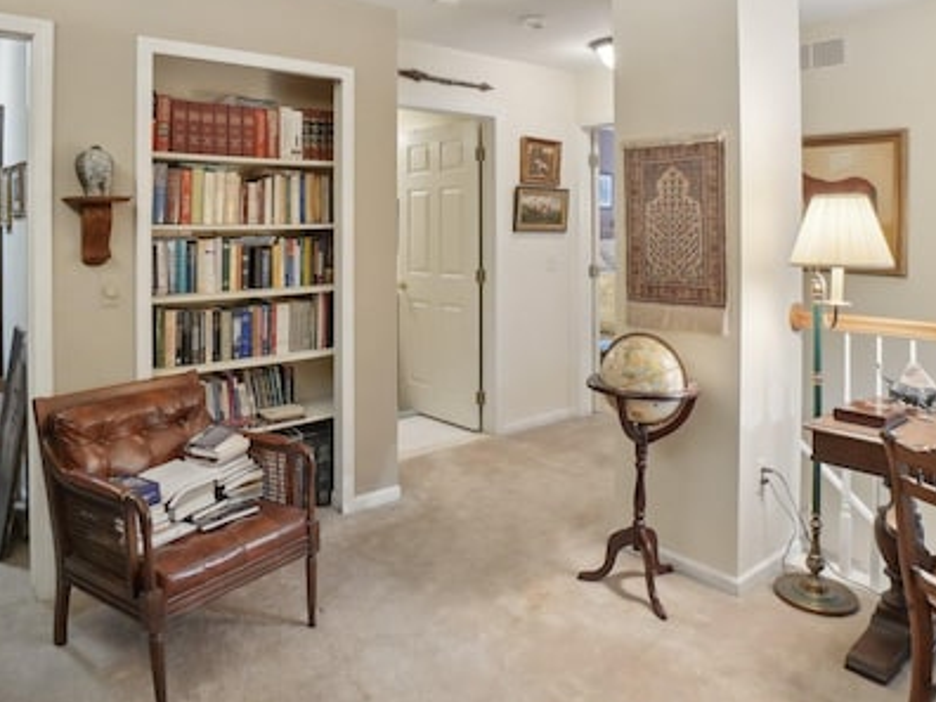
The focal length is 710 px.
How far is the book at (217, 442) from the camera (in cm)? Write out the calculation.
Edge pixels: (188, 440), (247, 453)
Physical size ≈ 21.9 cm
Size in pixels = √((247 - 188)² + (453 - 440)²) = 60 px
Depth = focal length · physical size / size in pixels = 710 · 21.9 / 60 = 259.1 cm
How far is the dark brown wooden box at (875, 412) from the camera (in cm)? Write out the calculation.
Edge pixels: (831, 413), (910, 413)
Physical size ≈ 27.3 cm
Size in pixels = 910 - 831 = 79 px
Depth = focal length · physical size / size in pixels = 710 · 27.3 / 79 = 245.4 cm
